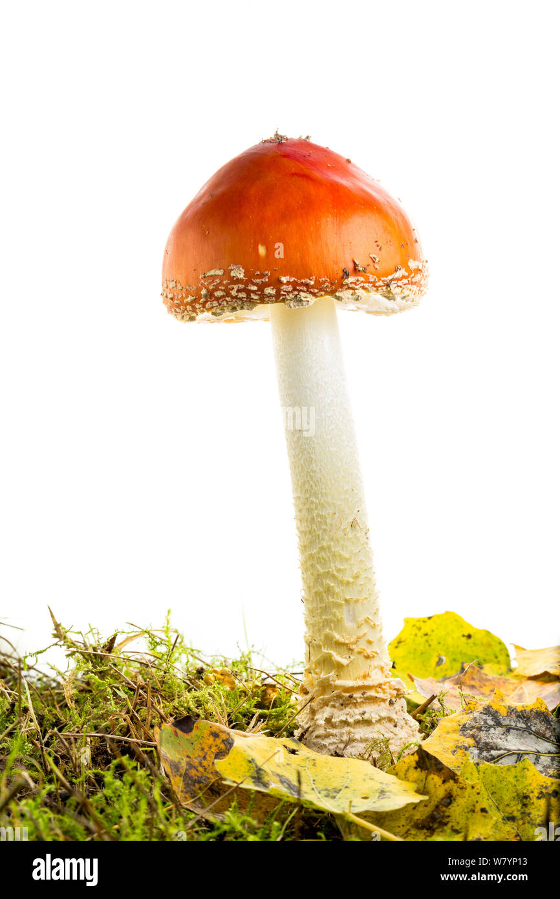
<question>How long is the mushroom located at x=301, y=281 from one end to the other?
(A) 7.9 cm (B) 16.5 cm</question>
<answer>B</answer>
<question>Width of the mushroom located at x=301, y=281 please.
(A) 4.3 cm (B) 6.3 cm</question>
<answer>B</answer>
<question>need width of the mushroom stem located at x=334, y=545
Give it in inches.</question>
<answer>0.7 in</answer>
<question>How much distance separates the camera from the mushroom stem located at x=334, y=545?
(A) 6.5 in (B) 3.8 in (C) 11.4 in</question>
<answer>C</answer>
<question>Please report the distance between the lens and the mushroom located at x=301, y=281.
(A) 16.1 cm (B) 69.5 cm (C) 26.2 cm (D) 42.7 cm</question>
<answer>C</answer>
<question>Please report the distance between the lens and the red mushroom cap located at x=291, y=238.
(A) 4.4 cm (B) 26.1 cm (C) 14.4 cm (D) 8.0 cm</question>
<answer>B</answer>
